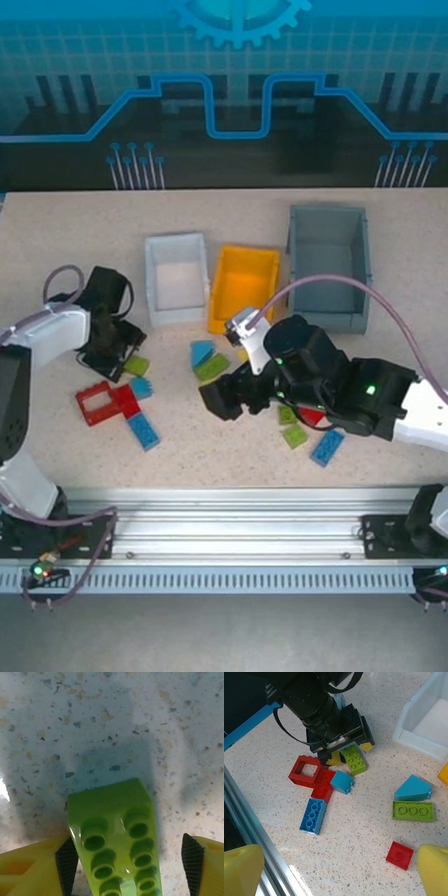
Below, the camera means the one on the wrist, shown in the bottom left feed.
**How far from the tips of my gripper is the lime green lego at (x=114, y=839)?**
0.7 inches

